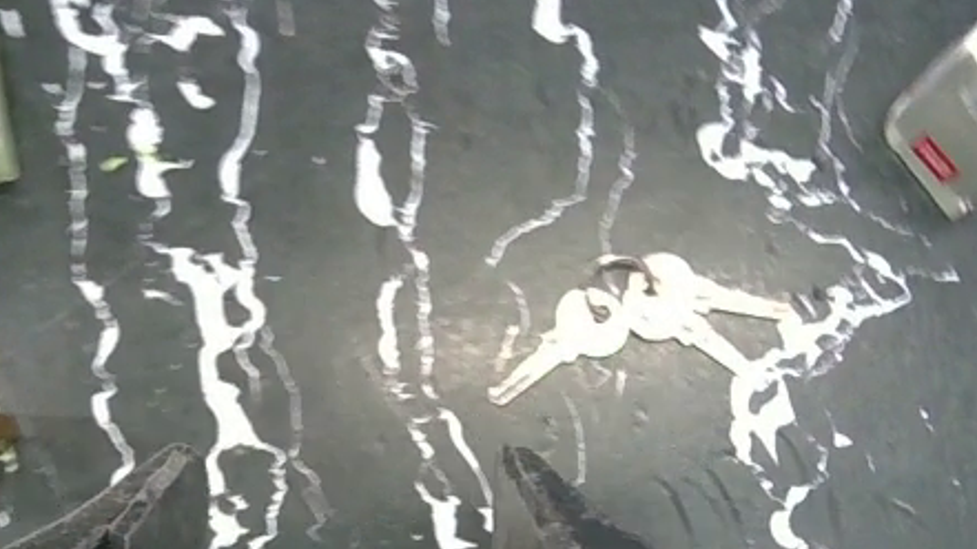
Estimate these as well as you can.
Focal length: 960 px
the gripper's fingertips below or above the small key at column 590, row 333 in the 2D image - Below
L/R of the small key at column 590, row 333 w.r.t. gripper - Right
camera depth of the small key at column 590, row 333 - 26.9 cm
